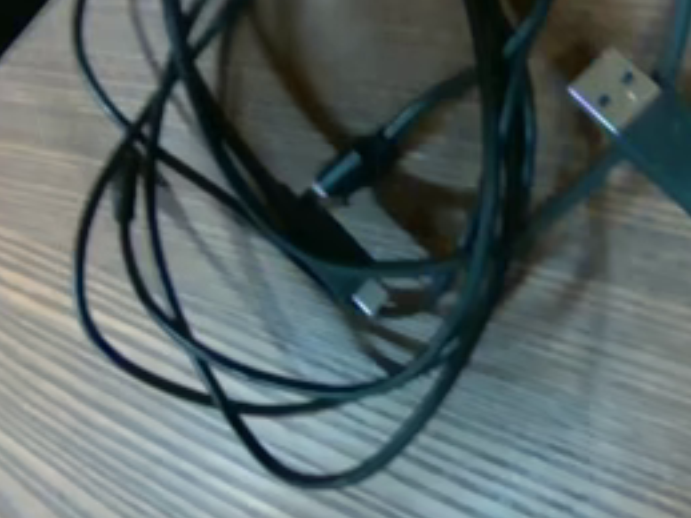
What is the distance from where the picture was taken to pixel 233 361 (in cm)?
25.9

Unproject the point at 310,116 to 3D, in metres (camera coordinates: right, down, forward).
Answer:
(-0.008, -0.037, 0.226)

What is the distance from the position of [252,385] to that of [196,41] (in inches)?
3.94

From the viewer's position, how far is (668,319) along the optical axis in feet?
0.57

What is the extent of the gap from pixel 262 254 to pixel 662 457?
0.396 feet

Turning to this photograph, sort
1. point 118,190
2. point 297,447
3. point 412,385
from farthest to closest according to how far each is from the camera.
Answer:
point 118,190, point 297,447, point 412,385

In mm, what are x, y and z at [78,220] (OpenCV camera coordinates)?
(-89, -13, 299)

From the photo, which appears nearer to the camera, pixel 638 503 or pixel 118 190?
pixel 638 503

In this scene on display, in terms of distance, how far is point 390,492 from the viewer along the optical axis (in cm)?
23.4

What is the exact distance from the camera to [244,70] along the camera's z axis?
0.779 feet

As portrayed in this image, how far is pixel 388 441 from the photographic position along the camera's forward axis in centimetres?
23.1

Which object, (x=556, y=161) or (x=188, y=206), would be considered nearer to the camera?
(x=556, y=161)

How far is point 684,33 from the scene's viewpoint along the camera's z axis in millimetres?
159

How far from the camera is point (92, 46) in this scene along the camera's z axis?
0.909 ft

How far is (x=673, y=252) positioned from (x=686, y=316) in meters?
0.01

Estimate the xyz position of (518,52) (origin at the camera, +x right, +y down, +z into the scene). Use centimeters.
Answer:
(3.6, -4.3, 17.8)

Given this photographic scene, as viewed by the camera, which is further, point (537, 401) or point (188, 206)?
point (188, 206)

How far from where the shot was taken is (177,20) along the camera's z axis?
23.5 cm

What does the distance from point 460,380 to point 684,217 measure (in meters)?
0.07

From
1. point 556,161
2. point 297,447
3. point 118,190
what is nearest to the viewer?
point 556,161

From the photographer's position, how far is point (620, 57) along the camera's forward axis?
16.6 cm

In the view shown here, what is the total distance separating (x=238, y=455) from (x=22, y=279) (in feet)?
0.38

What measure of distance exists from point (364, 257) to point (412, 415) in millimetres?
41
